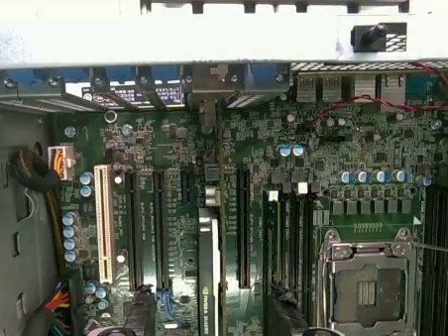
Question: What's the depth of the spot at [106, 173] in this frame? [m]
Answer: Roughly 0.27 m.

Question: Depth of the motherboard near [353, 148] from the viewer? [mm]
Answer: The depth is 297 mm.

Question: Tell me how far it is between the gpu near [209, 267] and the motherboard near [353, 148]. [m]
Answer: Straight line: 0.15 m.

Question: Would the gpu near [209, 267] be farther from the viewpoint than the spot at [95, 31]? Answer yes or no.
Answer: Yes

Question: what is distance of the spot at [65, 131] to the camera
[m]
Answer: Maybe 0.28 m.

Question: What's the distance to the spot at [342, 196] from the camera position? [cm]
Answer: Close to 30 cm.

